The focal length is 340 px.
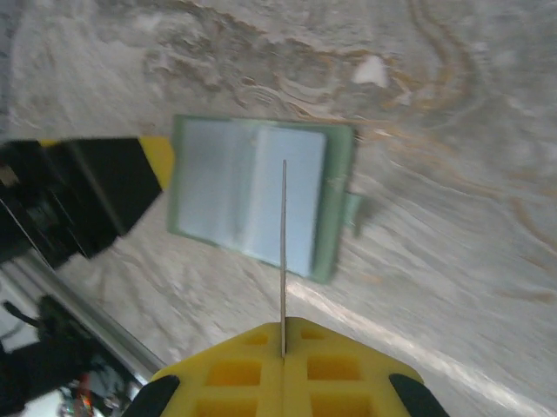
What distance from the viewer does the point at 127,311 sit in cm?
36.1

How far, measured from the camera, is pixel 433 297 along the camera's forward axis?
19.4 centimetres

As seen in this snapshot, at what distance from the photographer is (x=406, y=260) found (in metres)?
0.201

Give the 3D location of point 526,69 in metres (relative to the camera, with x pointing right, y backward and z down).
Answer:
(0.120, -0.164, -0.068)

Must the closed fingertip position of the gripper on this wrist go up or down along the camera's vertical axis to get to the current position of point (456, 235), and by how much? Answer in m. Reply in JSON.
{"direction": "up", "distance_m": 0.021}

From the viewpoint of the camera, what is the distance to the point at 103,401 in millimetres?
381

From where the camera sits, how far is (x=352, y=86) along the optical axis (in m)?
0.212

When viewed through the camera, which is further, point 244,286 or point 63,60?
point 63,60

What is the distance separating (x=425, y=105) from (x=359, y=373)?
0.545 ft

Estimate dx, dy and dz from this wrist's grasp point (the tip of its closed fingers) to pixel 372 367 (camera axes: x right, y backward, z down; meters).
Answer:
(0.017, 0.028, -0.005)

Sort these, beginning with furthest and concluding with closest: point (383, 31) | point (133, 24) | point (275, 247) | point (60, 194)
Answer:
point (133, 24)
point (275, 247)
point (383, 31)
point (60, 194)

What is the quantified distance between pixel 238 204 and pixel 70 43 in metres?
0.308

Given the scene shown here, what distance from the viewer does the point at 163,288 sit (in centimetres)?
32.6

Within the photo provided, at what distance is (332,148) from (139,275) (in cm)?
24.1

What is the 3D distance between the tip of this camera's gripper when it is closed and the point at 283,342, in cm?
2.0

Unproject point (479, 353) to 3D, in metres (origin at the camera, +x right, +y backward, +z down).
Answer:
(0.109, -0.183, 0.078)

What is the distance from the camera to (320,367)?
72mm

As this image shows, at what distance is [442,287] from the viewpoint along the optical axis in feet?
0.626

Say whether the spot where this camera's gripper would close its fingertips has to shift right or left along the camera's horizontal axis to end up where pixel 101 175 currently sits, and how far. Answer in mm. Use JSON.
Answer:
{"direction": "left", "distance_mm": 97}

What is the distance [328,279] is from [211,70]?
18.8 centimetres

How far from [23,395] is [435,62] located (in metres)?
0.468

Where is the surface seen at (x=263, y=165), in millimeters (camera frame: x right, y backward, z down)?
(-12, -252, -32)

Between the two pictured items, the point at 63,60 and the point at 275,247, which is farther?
the point at 63,60

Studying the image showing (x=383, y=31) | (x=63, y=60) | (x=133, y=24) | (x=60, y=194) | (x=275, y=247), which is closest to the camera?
(x=60, y=194)

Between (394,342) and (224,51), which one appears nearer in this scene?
(394,342)

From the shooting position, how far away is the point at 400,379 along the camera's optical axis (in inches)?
2.42

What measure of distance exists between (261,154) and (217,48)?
0.318 feet
